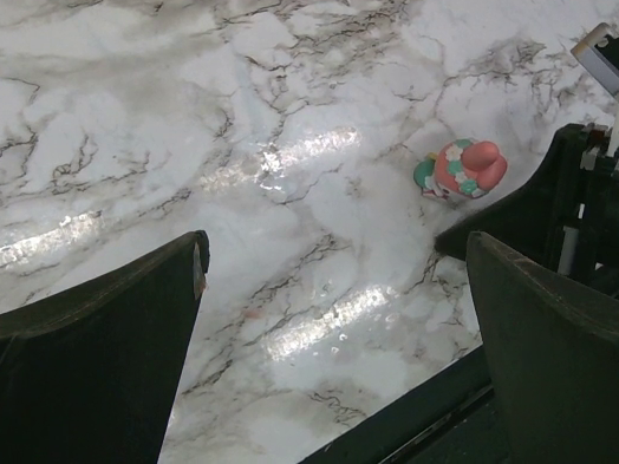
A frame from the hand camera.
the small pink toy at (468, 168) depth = 0.297m.
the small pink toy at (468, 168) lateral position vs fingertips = Right by 0.079m.
